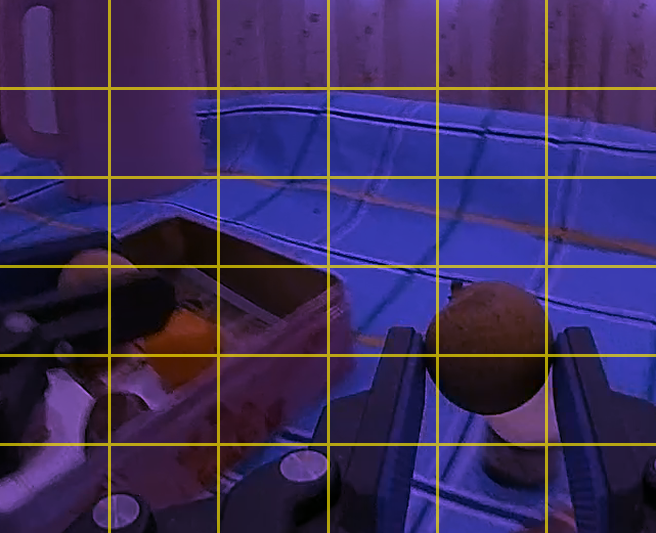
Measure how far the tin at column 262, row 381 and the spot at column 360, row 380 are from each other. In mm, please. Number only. 62
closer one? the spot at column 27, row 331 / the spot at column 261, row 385 spot at column 27, row 331
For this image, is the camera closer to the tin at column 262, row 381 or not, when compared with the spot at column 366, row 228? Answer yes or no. yes
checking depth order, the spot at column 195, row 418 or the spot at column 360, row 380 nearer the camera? spot at column 195, row 418
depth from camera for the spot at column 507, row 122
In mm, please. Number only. 475
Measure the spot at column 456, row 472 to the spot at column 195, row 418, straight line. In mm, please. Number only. 105
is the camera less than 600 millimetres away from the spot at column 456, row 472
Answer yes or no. yes
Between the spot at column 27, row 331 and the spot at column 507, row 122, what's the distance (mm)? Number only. 422
